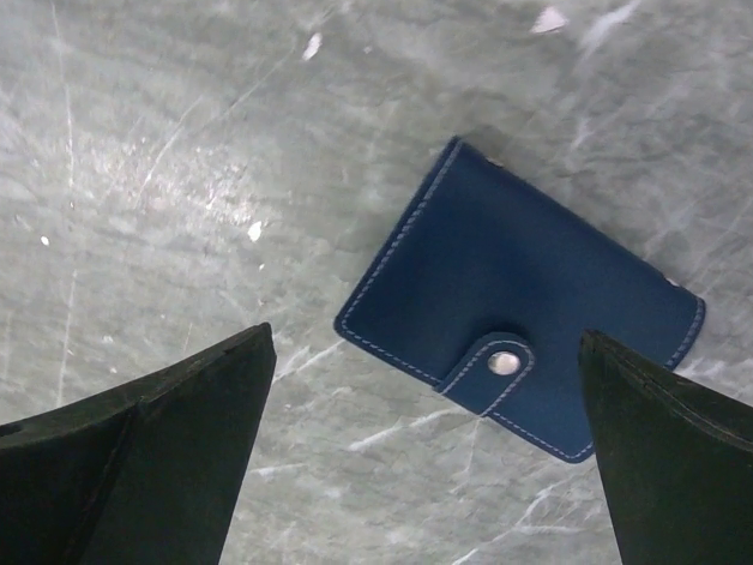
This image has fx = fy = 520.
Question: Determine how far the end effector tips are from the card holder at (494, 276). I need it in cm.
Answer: 3.4 cm

